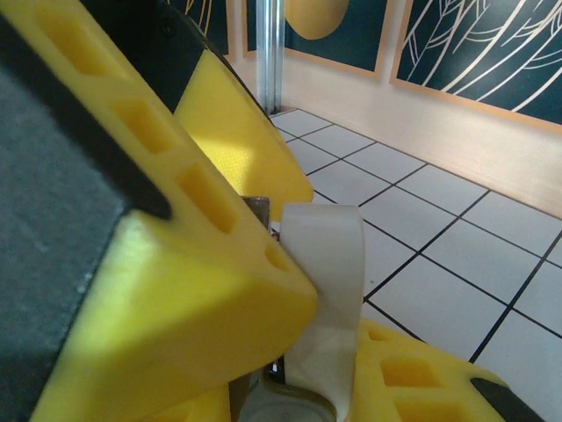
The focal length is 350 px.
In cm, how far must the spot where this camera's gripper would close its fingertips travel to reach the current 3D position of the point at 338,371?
2.8

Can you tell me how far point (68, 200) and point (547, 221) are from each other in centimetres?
55.0

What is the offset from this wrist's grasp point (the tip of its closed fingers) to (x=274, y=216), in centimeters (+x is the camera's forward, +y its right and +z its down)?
(3.2, -0.4, -3.4)

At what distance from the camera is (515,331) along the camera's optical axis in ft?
1.03

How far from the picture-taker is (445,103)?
1.659ft

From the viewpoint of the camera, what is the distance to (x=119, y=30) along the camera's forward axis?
0.10 m

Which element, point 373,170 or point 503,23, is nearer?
point 503,23

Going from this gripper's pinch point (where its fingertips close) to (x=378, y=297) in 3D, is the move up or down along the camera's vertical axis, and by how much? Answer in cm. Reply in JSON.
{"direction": "down", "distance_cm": 4.7}

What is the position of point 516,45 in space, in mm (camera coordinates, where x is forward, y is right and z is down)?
(418, 287, -206)

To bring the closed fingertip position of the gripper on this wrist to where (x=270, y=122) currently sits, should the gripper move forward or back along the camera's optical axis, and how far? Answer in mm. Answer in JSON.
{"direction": "forward", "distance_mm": 36}

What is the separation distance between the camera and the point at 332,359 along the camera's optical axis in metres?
0.07

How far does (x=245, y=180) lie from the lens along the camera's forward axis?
122mm

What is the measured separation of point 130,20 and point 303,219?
0.280ft

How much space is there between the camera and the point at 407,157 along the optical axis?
1.879 ft

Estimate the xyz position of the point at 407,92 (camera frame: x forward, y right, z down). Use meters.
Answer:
(0.543, 0.199, -0.192)

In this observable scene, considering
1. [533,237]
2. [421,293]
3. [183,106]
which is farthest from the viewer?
[533,237]

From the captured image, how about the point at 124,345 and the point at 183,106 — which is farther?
the point at 183,106

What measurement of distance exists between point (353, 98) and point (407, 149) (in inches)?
5.35

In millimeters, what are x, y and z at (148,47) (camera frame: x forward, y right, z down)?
(112, -43, -55)

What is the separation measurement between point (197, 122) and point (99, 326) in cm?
9.4

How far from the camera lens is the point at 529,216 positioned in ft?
1.48

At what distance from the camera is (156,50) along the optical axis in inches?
4.42

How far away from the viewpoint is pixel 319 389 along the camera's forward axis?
0.227 feet

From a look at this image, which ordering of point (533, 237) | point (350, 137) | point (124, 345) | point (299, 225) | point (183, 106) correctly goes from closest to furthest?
1. point (124, 345)
2. point (299, 225)
3. point (183, 106)
4. point (533, 237)
5. point (350, 137)

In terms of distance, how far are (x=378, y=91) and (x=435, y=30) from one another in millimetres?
124

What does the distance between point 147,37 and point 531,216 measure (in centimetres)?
51.0

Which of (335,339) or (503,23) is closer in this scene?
(335,339)
